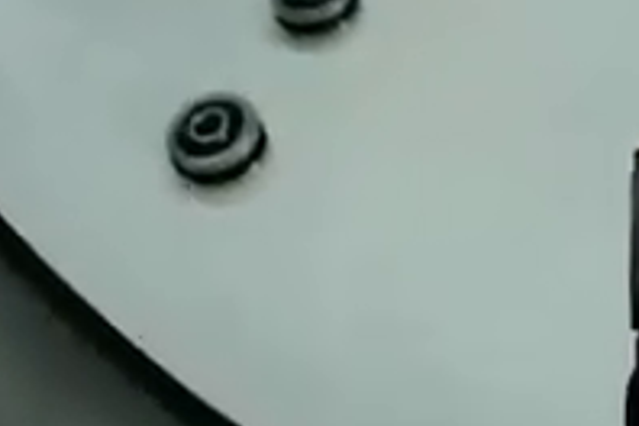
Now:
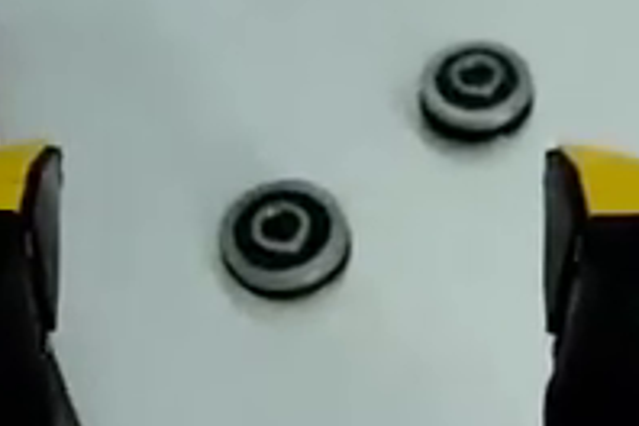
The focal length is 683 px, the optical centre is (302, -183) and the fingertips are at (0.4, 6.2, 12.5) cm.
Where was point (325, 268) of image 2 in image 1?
[249, 146]
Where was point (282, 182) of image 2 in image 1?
[203, 96]
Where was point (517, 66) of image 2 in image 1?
out of view
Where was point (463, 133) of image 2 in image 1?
[311, 27]
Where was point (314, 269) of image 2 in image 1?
[241, 149]
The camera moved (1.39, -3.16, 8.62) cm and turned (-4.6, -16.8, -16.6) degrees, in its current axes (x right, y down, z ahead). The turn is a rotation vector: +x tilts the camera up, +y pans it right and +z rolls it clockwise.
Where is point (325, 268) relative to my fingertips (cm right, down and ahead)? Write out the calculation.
Match in image 1: (249, 146)
Lens distortion: too large to triangulate
Depth ≈ 17.7 cm
Right of the camera ≈ 0.7 cm
Down from the camera ≈ 13.9 cm
From the fingertips = (right, down, depth) - fingertips = (0.7, 13.9, 17.7) - (0.4, 6.2, 12.5) = (0.3, 7.7, 5.2) cm
Is that point where the fingertips would close? no
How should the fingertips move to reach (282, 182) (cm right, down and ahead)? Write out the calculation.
Match in image 1: (203, 96)
Lens distortion: too large to triangulate
Depth ≈ 20.7 cm
Right of the camera ≈ -0.7 cm
Down from the camera ≈ 12.3 cm
From the fingertips = (right, down, depth) - fingertips = (-0.7, 12.3, 20.7) - (0.4, 6.2, 12.5) = (-1.1, 6.1, 8.2) cm
Is that point where the fingertips would close? no
